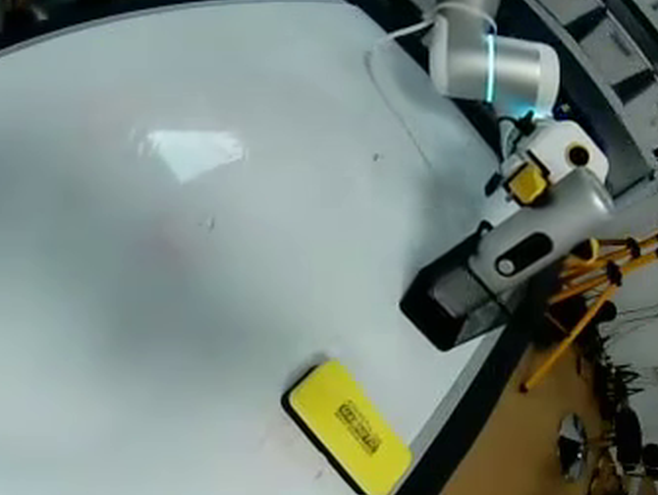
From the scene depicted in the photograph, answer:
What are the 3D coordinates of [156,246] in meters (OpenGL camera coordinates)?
(-0.132, 0.005, -0.301)

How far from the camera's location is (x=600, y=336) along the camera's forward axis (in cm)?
223.8

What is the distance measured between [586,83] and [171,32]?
2.022m

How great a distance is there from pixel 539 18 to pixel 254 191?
200.0 cm

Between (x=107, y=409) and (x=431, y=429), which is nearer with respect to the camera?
(x=107, y=409)

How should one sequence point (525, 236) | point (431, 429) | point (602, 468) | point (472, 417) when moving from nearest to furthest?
point (525, 236) < point (431, 429) < point (472, 417) < point (602, 468)

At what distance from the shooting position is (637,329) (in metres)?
2.096

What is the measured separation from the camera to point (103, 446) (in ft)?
0.699

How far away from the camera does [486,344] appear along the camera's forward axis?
447 mm

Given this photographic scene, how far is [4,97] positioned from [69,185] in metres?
0.140

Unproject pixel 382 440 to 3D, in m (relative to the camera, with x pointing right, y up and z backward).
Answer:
(0.042, -0.146, -0.289)

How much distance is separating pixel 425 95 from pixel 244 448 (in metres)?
0.602

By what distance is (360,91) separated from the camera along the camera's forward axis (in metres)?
0.552

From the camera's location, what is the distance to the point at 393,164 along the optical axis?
1.658ft

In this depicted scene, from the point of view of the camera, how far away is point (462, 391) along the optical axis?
394 millimetres

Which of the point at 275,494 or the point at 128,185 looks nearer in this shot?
the point at 275,494

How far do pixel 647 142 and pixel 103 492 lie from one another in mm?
2076

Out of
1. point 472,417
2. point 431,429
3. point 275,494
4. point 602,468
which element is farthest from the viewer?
point 602,468

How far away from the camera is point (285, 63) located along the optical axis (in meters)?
0.498

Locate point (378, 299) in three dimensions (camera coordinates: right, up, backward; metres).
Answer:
(0.046, -0.049, -0.388)

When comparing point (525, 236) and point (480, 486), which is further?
point (480, 486)

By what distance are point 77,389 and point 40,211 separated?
143 millimetres

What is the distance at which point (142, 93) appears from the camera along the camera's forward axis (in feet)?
1.197
